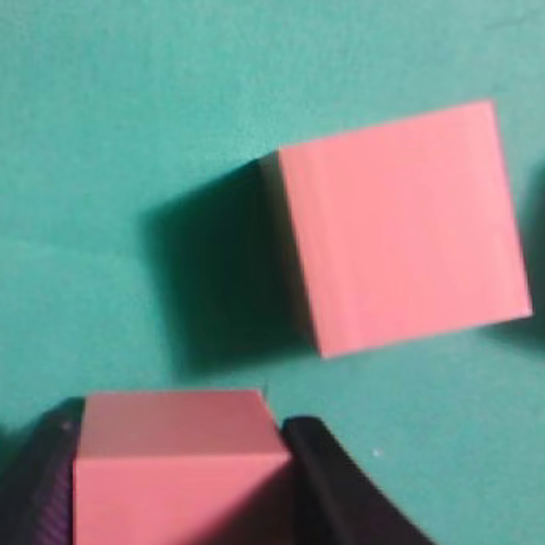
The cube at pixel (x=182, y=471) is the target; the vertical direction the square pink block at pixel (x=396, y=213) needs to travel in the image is down.
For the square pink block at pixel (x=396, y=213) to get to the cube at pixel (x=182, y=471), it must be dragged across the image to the left.
